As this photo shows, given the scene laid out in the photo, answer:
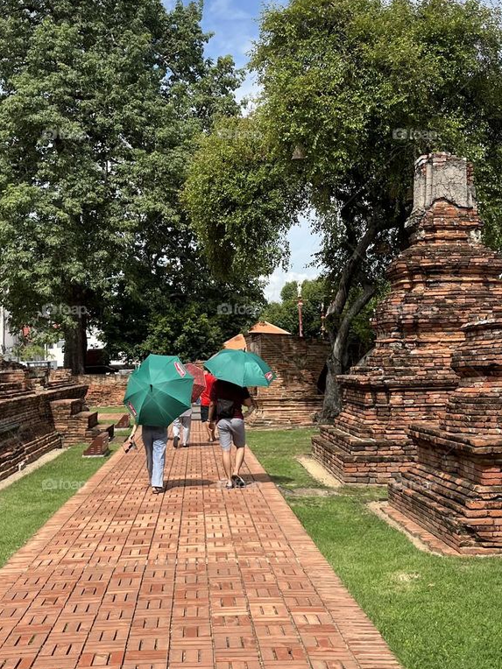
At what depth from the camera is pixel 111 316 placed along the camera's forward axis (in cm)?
2741

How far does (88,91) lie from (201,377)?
34.7 feet

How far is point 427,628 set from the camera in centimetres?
515

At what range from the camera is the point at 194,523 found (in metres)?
8.08

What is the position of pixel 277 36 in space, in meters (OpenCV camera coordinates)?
(0.64, -7.12, 19.93)

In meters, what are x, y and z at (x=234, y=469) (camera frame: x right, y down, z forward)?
(-0.21, 1.64, 10.62)

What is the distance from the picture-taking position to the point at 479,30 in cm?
1909

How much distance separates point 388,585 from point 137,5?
80.7ft

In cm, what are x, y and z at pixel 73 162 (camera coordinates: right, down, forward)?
(-509, -493, 2403)

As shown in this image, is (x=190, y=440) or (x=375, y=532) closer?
(x=375, y=532)

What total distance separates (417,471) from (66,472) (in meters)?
5.79

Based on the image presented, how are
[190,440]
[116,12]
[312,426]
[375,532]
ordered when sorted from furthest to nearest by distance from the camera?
[116,12] > [312,426] > [190,440] > [375,532]

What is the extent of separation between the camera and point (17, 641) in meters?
4.83

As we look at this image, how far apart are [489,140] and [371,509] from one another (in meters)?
13.8

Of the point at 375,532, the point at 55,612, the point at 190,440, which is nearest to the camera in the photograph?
the point at 55,612

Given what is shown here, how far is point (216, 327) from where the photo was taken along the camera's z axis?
89.1 ft

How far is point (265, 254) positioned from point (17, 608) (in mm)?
16659

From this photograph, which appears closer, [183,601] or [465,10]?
[183,601]

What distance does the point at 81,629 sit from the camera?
5027mm

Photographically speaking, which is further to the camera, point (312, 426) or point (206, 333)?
point (206, 333)

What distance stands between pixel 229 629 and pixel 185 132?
2184 cm

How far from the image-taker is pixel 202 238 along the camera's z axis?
22024mm

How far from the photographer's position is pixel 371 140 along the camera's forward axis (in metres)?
19.0
